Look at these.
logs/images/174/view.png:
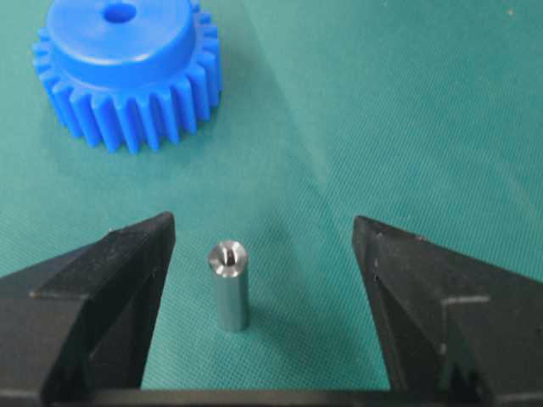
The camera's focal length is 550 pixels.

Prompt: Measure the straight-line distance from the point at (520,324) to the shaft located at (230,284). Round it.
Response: Approx. 9 cm.

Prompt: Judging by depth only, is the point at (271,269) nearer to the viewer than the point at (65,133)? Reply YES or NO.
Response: YES.

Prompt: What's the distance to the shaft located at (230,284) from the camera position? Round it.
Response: Approx. 17 cm.

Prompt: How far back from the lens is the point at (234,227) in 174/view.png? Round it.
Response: Approx. 23 cm.

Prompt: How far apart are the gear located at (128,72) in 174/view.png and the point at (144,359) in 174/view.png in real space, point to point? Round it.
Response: Approx. 13 cm.

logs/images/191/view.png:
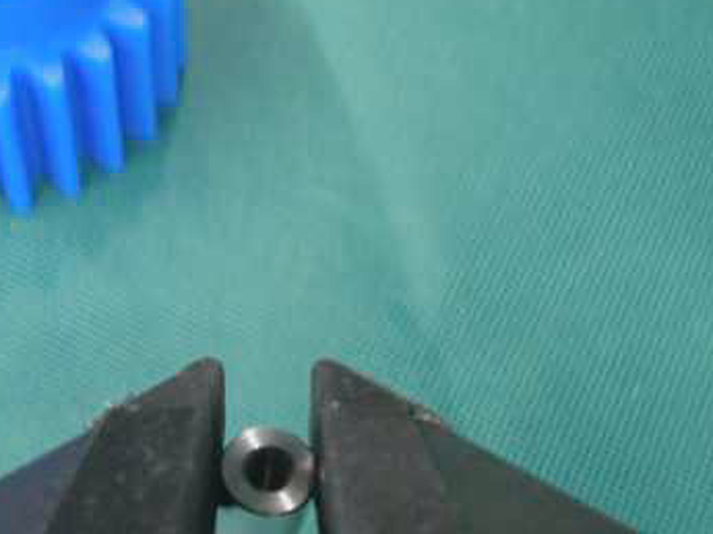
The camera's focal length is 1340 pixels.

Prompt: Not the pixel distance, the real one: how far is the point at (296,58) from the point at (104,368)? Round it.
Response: Approx. 8 cm.

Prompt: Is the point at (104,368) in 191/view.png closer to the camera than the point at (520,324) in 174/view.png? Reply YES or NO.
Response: NO.

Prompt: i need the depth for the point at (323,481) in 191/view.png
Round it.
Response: Approx. 14 cm.

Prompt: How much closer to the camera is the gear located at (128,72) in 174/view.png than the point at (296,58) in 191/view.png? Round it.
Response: 5 cm.

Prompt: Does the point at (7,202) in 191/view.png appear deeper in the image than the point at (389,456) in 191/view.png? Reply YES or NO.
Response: YES.

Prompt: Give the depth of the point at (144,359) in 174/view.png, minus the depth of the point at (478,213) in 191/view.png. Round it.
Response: -12 cm.

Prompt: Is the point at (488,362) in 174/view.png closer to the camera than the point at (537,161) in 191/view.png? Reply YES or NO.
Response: YES.

